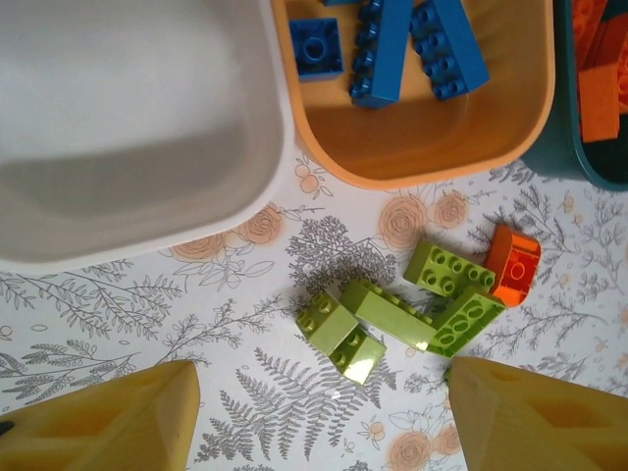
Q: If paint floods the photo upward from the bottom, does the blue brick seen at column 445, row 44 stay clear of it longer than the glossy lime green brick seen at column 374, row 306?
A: yes
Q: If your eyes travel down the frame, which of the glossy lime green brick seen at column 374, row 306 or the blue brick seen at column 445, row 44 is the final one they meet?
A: the glossy lime green brick
